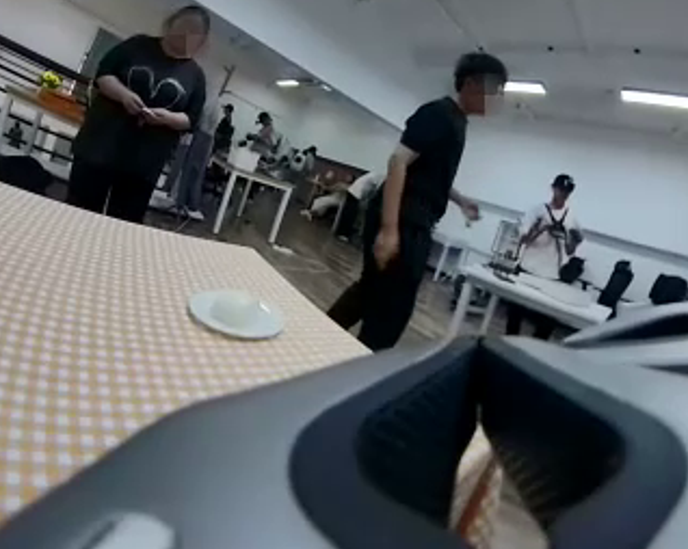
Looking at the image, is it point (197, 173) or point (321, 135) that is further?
point (321, 135)

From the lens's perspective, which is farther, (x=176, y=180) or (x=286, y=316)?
(x=176, y=180)

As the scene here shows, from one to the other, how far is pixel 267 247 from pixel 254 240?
0.655 feet

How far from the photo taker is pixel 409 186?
1303 millimetres

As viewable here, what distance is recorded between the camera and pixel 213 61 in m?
5.12

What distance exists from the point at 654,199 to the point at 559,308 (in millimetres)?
3241

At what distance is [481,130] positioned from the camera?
460.1 centimetres

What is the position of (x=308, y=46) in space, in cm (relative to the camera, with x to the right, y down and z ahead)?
(-61.9, -268.1, 348.8)

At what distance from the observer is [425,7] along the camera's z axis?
9.688ft

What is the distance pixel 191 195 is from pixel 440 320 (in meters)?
2.65

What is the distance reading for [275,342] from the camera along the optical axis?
21.91 inches

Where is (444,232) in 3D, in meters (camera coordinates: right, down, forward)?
(1.577, -0.637, 5.090)

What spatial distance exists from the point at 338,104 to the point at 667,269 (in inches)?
234.26

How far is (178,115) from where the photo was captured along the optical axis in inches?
64.19

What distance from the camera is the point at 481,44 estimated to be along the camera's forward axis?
3181 mm

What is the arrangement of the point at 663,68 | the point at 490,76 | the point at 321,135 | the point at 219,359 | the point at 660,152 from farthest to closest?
the point at 321,135, the point at 660,152, the point at 663,68, the point at 490,76, the point at 219,359

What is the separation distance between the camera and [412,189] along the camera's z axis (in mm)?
1297

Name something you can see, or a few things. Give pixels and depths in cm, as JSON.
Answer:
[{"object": "plate", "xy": [234, 316], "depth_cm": 57.5}]
